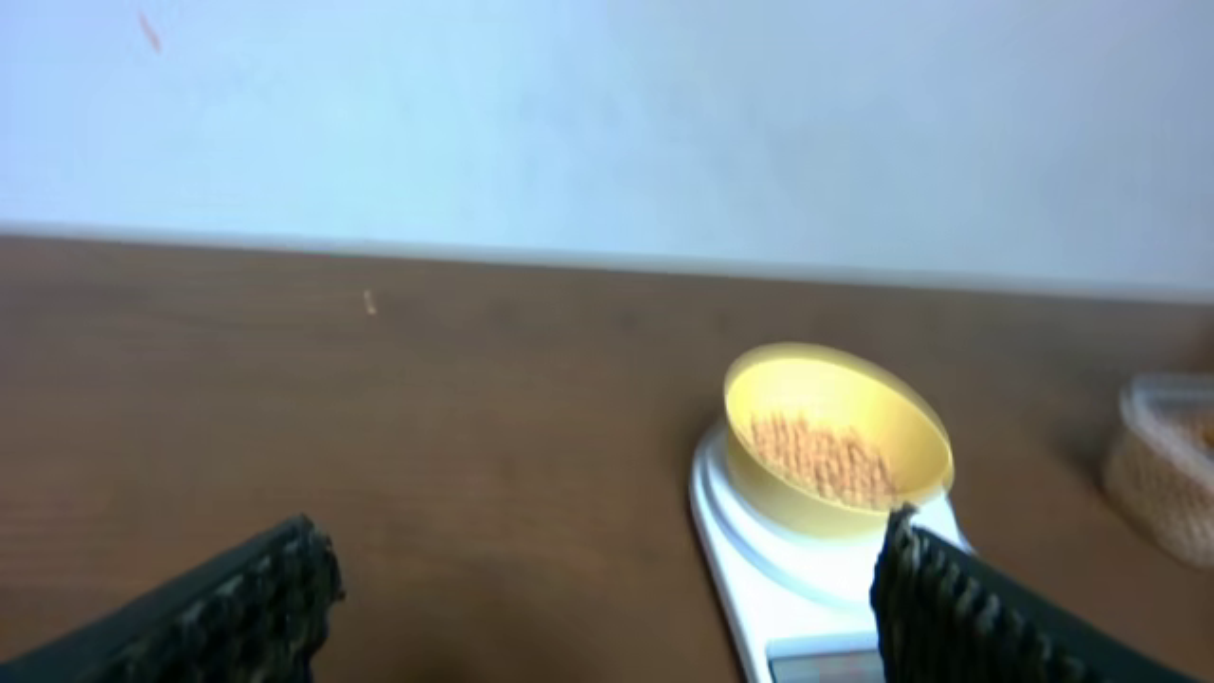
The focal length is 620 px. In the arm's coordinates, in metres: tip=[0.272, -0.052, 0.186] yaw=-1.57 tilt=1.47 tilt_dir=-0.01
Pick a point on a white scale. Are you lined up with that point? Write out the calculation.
White scale: pixel (793, 579)
Going straight down, the gripper lands: below the image
Error right in the image ≈ 0.114 m
Error up in the image ≈ 0.130 m
Image right, in the arm's axes = (cos(yaw), sin(yaw)) = (cos(-1.57), sin(-1.57)) = (0.001, -1.000)
Image up, in the arm's axes = (-sin(yaw), cos(yaw)) = (1.000, 0.001)
Move = error right × image right + error up × image up = 0.114 × (0.001, -1.000) + 0.130 × (1.000, 0.001) = (0.130, -0.114) m
Goal = tip + move = (0.272, -0.052) + (0.130, -0.114) = (0.402, -0.166) m
Length of the move = √(0.130² + (-0.114)²) = 0.173 m
Lined up (within 0.02 m)? 0.173 ≥ 0.02, so no
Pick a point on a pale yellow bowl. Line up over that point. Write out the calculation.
Pale yellow bowl: pixel (790, 380)
Going straight down, the gripper lands: below the image
Error right in the image ≈ 0.125 m
Error up in the image ≈ 0.241 m
Image right, in the arm's axes = (cos(yaw), sin(yaw)) = (cos(-1.57), sin(-1.57)) = (0.001, -1.000)
Image up, in the arm's axes = (-sin(yaw), cos(yaw)) = (1.000, 0.001)
Move = error right × image right + error up × image up = 0.125 × (0.001, -1.000) + 0.241 × (1.000, 0.001) = (0.241, -0.125) m
Goal = tip + move = (0.272, -0.052) + (0.241, -0.125) = (0.513, -0.177) m
Length of the move = √(0.241² + (-0.125)²) = 0.271 m
Lined up already (within 0.02 m)? 0.271 ≥ 0.02, so no
